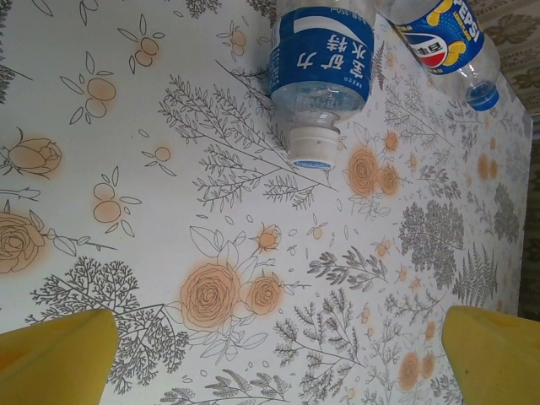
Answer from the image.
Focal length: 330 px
Would it be correct to say the blue-labelled bottle at (322, 62) sits farther from the lens than the Pepsi bottle at (443, 32)? -> No
To make the blue-labelled bottle at (322, 62) as far from the camera as the Pepsi bottle at (443, 32), which way would the blue-labelled bottle at (322, 62) need to move, toward the camera or away from the camera? -> Away from the camera
To wedge a folded napkin into the gap between the blue-labelled bottle at (322, 62) and the Pepsi bottle at (443, 32), which side of the Pepsi bottle at (443, 32) should it go against, from the camera's view: right or left? -> Left
Suppose a hand presses on the camera-view left side of the Pepsi bottle at (443, 32) and shoves it sideways; will the Pepsi bottle at (443, 32) go away from the gripper or toward the gripper? -> Away from the gripper
